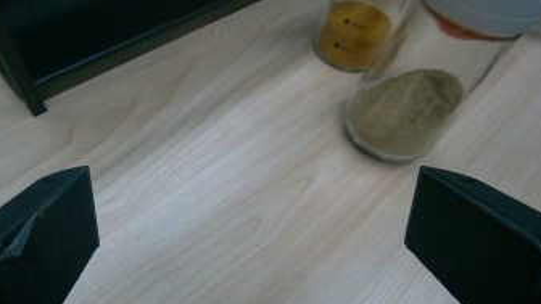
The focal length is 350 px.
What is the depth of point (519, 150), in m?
0.305
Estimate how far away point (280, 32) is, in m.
0.361
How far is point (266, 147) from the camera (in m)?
0.277
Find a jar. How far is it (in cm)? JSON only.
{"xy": [464, 21], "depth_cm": 19.4}
